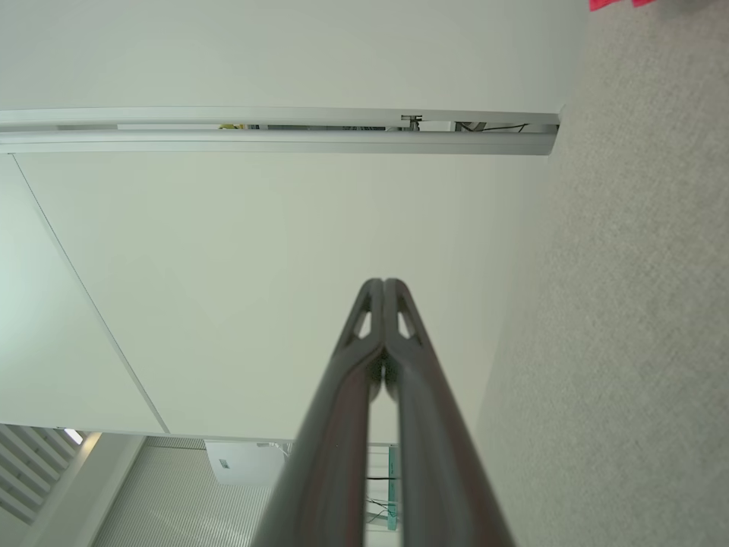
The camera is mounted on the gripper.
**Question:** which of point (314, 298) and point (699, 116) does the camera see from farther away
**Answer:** Point (314, 298).

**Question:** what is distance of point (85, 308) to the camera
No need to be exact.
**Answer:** 38 inches.

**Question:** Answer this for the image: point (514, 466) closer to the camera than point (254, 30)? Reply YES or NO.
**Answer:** YES.

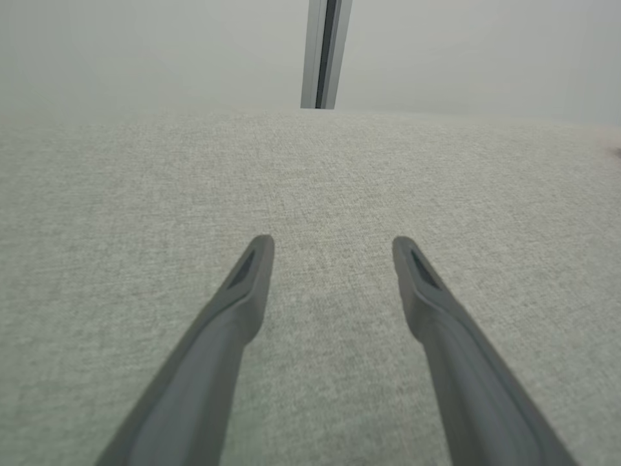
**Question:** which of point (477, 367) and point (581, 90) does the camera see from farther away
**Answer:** Point (581, 90).

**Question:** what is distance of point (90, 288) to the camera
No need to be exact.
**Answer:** 5 inches.

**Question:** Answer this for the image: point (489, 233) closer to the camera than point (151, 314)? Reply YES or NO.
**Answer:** NO.

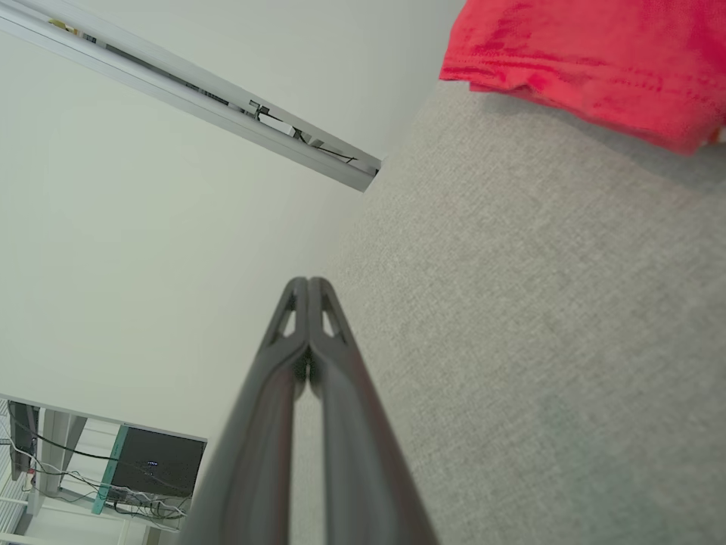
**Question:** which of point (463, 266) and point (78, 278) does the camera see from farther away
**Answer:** Point (78, 278).

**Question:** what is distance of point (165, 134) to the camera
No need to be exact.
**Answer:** 24 inches.

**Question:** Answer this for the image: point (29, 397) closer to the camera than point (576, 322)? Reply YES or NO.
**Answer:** NO.

